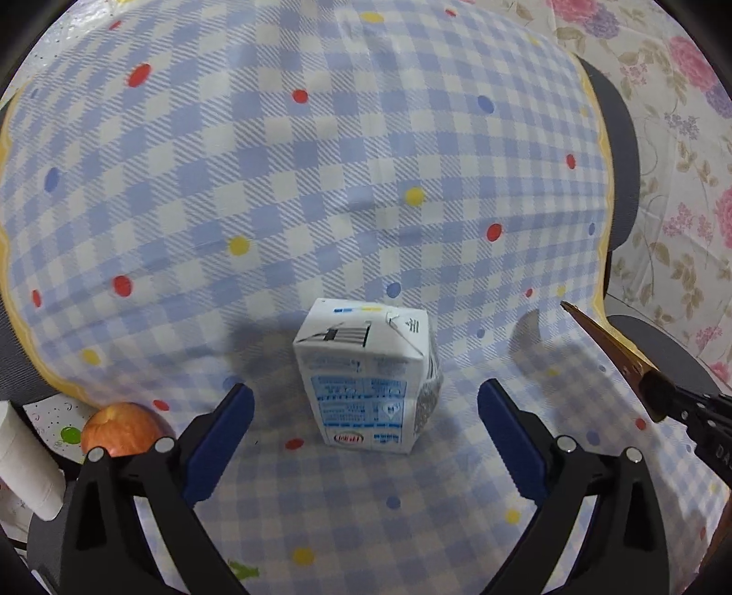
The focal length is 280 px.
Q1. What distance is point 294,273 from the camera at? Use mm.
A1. Depth: 152 millimeters.

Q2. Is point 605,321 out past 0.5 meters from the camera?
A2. No.

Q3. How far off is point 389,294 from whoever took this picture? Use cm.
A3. Roughly 19.9 centimeters from the viewpoint.

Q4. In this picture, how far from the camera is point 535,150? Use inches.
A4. 6.9 inches, roughly.

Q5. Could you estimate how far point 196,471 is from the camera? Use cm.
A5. Its depth is about 6.0 centimeters.

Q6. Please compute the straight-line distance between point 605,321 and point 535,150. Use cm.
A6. Somewhere around 25.2 centimeters.

